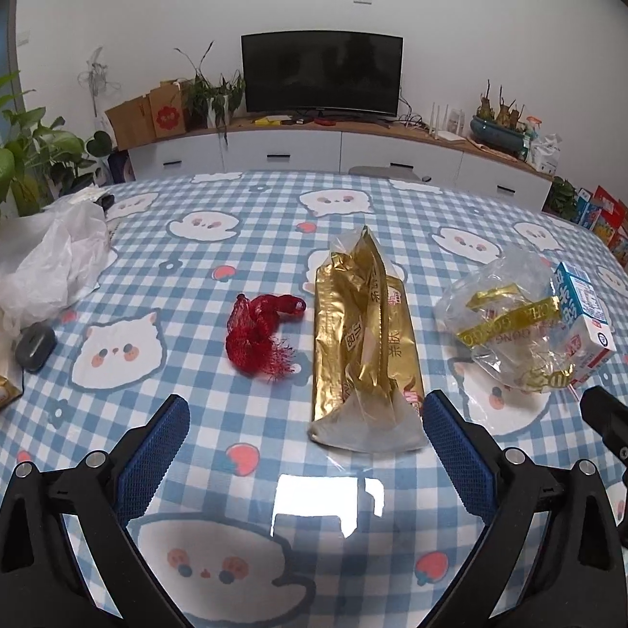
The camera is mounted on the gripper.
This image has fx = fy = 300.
Query: What's the distance from my viewpoint to the gold foil bag at pixel <368, 384>?
Result: 132 millimeters.
Query: How wide is the gold foil bag at pixel <368, 384> where the fingers would close on it?
Result: 79 millimeters.
